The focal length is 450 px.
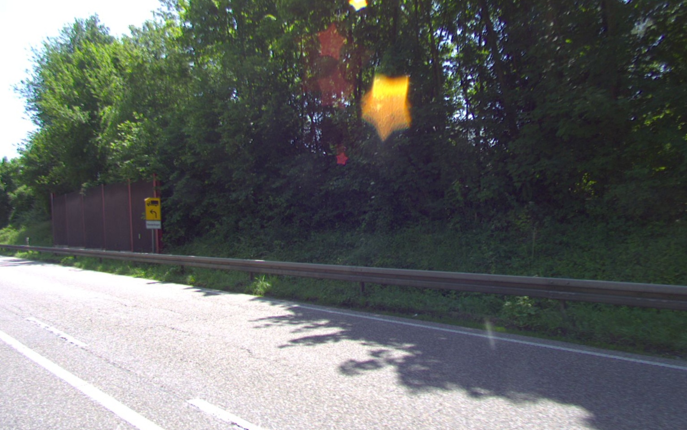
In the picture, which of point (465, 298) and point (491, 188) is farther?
point (491, 188)

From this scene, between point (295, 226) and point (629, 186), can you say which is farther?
point (295, 226)

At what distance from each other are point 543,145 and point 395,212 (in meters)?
4.80

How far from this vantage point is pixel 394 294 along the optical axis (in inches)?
394

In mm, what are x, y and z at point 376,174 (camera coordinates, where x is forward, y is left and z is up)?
(14134, -1052, 1236)

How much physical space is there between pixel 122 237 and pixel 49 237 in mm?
17162

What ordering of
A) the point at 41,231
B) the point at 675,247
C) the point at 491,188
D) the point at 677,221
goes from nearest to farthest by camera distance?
1. the point at 675,247
2. the point at 677,221
3. the point at 491,188
4. the point at 41,231

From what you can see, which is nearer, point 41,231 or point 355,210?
point 355,210

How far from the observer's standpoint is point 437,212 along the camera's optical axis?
1313 centimetres

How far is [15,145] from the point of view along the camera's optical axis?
145ft

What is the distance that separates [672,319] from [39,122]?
4974 centimetres

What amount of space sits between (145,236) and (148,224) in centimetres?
395

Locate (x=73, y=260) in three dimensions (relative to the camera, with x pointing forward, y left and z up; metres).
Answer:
(22.24, 13.46, -2.23)

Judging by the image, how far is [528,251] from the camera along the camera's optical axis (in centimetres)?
1000

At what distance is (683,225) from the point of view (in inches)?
356

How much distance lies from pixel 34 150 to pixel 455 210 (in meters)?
37.7

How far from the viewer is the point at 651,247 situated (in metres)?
8.67

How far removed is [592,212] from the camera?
1071 centimetres

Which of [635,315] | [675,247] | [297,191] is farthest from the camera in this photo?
[297,191]

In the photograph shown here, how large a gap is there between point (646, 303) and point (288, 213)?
13643mm

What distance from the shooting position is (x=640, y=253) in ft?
28.0

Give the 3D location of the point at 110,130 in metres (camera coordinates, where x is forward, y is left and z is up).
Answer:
(24.96, 12.91, 4.56)

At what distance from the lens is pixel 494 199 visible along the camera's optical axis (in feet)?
43.7
